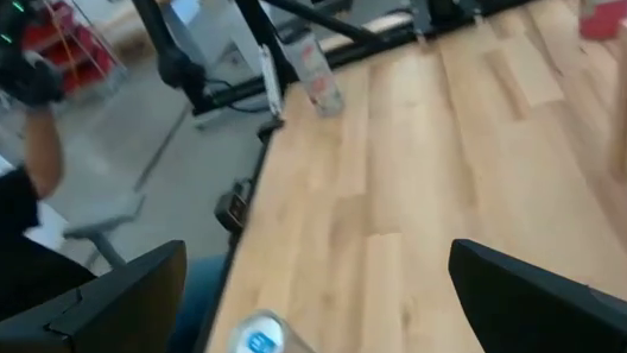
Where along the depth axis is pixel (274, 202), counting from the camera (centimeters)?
61.4 cm
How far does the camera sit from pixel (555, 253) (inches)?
15.2 in
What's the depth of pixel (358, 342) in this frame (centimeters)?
39.4 cm
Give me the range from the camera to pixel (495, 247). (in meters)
0.414 m
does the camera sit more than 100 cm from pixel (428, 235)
no
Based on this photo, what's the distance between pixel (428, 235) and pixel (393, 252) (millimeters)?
44 mm
